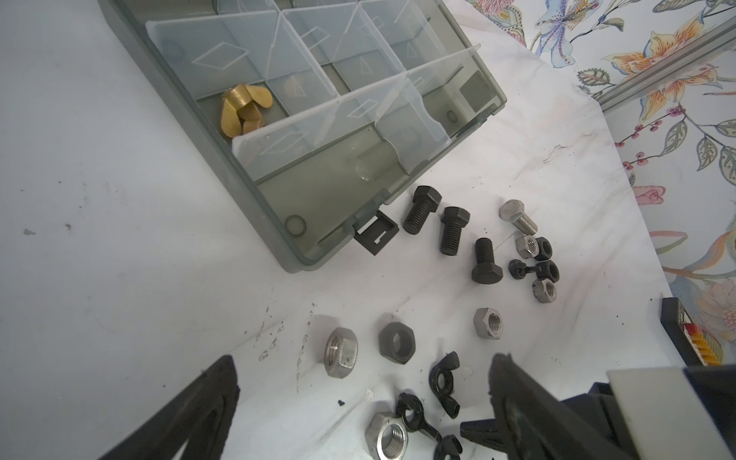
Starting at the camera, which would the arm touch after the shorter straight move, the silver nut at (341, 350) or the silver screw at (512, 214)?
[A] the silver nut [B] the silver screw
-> A
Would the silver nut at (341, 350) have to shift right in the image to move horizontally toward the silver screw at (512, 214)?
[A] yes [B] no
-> A
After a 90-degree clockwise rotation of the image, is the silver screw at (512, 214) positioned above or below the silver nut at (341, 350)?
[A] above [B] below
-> B
